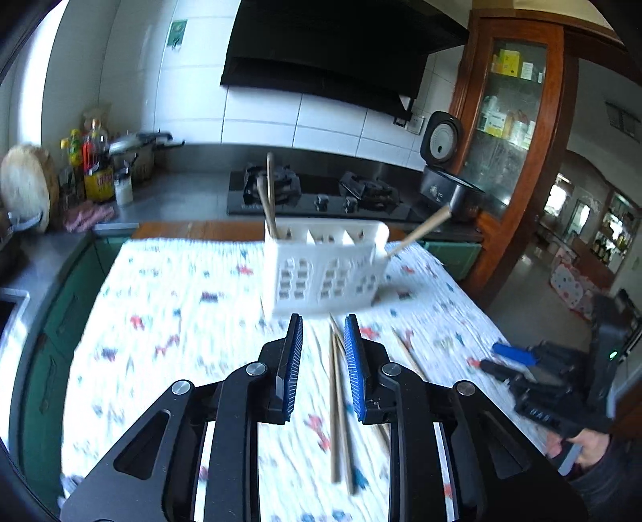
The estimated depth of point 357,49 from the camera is 76.2 cm.
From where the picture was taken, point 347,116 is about 103.4 cm away.
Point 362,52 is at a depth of 77.5 cm.
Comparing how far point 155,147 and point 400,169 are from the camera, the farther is point 400,169.
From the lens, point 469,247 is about 98.3 cm away.
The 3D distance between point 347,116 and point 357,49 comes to 34.3 cm.
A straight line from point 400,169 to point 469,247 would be 57.5 cm long.
